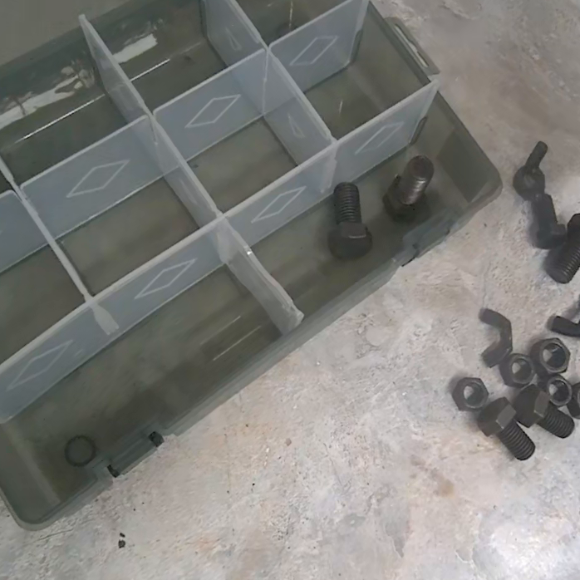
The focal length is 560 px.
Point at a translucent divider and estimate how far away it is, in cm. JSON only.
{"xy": [312, 51], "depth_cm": 32.8}
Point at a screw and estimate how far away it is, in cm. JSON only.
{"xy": [577, 231], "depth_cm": 35.5}
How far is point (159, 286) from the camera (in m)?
0.29
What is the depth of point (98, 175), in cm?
29.1
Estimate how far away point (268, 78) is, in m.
0.32
